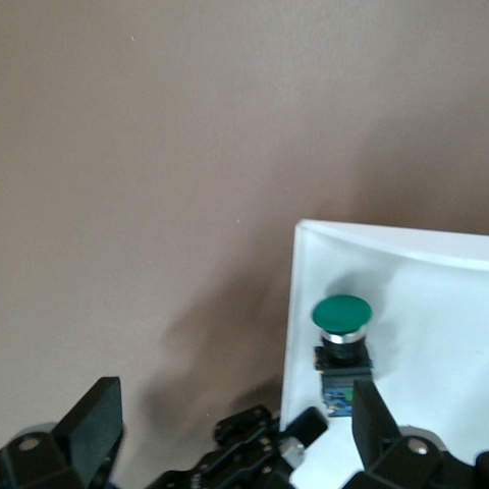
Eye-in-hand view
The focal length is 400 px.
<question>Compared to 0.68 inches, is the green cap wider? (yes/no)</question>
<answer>Yes</answer>
